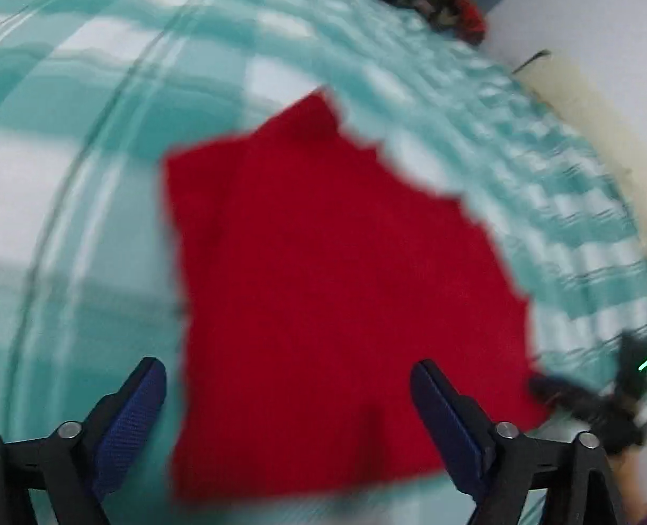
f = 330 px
Prompt: What distance is the surface at x=178, y=139 from the camera at?
Response: Approx. 177 mm.

Prompt: Which one's nearer, the surface at x=435, y=43 or the surface at x=462, y=185?
Response: The surface at x=462, y=185.

Prompt: Give me the depth of the surface at x=100, y=22.
Response: Approx. 186 mm.

Prompt: Tell me the distance from the camera to the surface at x=356, y=410.
Response: Approx. 155 mm.

